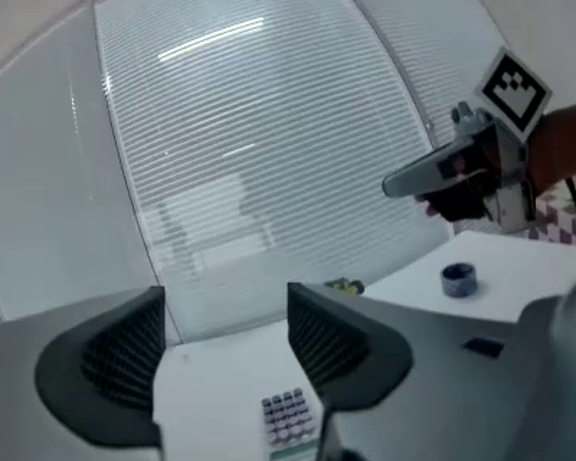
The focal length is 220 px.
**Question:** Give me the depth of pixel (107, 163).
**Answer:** around 21.0 inches

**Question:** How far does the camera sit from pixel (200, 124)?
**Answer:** around 22.8 inches

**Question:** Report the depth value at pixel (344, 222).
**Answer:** around 28.0 inches

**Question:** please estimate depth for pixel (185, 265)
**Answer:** around 25.2 inches

